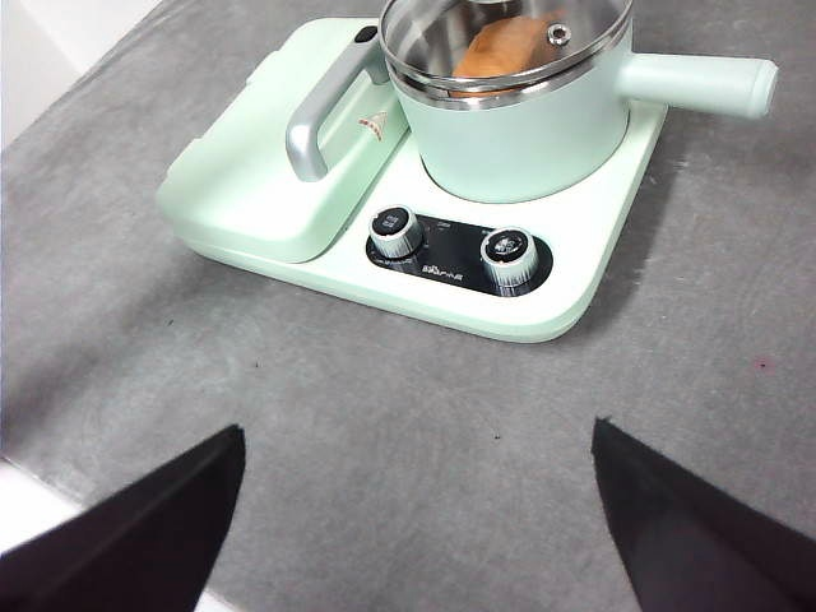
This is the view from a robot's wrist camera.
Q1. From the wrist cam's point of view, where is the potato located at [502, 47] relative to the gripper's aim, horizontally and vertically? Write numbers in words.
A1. right: fifty-two millimetres; up: ninety-one millimetres

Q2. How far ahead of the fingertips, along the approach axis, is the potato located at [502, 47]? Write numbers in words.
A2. two hundred eighty-six millimetres

